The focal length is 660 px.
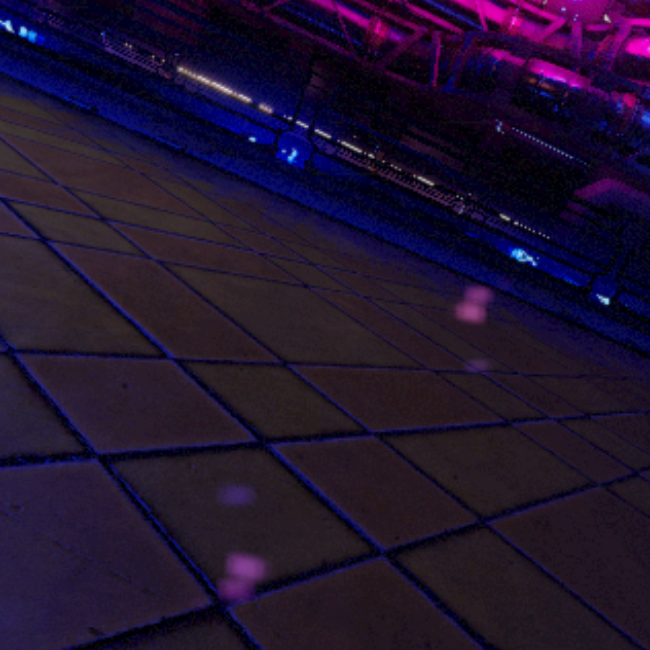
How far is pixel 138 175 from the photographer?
447cm

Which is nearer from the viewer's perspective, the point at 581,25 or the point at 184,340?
the point at 184,340

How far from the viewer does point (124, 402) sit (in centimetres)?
159

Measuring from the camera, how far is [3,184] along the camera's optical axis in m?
2.99

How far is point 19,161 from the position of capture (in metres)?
3.51

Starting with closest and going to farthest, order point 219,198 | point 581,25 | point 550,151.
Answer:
point 219,198
point 581,25
point 550,151

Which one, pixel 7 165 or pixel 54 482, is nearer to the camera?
pixel 54 482

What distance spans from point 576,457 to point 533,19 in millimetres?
33506

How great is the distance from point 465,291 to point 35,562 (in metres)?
5.02

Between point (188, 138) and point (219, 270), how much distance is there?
6152mm

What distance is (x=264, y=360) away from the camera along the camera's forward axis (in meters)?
2.21

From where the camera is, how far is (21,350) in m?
1.64

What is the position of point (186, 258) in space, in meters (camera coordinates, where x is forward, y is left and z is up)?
(3.04, 0.60, 0.27)

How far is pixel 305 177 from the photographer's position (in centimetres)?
1001

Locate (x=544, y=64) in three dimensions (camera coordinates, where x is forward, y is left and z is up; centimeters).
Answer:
(2260, -727, 831)

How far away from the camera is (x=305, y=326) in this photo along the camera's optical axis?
278 cm

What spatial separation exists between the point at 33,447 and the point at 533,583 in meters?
1.14

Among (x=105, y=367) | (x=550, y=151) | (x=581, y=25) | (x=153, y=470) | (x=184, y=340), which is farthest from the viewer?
(x=550, y=151)

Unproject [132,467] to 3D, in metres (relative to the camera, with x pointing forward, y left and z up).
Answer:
(1.34, 0.39, -0.30)

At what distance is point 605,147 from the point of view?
21.9 metres

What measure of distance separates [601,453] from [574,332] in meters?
3.63

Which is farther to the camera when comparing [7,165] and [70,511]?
[7,165]

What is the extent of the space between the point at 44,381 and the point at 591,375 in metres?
3.76
